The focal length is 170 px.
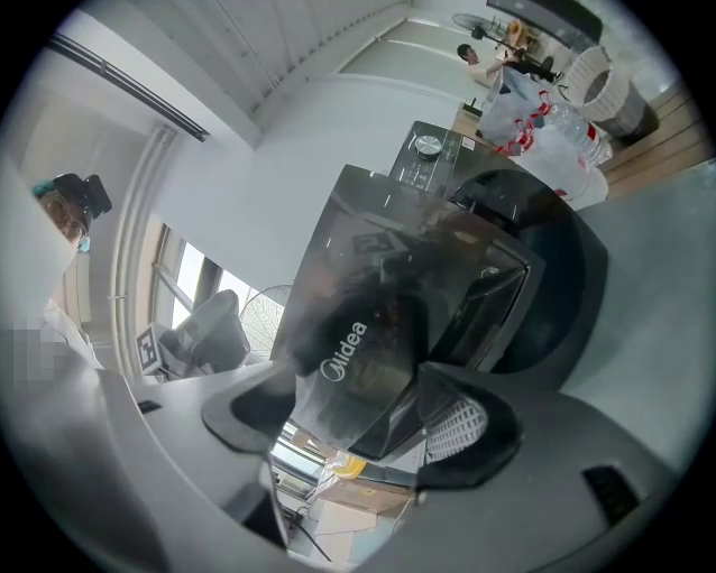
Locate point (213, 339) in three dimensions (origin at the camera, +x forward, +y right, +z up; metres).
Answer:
(0.185, -0.196, -0.073)

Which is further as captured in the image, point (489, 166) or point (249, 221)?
point (249, 221)

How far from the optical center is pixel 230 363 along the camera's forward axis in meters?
0.204

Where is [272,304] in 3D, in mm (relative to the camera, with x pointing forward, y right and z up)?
(1140, -615, -131)

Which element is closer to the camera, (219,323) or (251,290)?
(219,323)

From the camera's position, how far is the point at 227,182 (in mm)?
1317

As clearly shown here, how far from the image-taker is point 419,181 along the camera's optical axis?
339 mm

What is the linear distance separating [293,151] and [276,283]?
1.157 meters

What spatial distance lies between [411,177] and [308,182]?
44.91 inches

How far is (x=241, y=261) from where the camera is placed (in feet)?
4.279

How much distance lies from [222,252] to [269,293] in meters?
0.683

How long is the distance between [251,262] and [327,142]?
119.7 centimetres

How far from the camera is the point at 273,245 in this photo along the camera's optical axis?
1248 millimetres

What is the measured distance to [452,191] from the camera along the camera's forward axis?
1.073ft

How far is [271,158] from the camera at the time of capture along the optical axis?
1.231 metres

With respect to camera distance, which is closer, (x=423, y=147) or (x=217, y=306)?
(x=217, y=306)

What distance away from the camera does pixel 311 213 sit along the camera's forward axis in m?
1.189

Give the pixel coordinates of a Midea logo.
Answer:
(359, 334)
